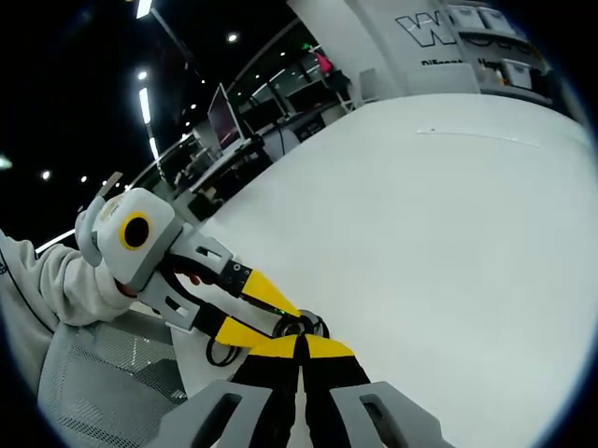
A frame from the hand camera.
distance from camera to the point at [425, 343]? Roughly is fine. 96 millimeters
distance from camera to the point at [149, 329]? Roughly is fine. 228 millimeters
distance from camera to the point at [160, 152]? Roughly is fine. 3667 millimeters
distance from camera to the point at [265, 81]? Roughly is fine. 3173 millimeters
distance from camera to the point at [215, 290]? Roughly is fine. 255 millimeters
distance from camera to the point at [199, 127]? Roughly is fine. 3983 millimeters
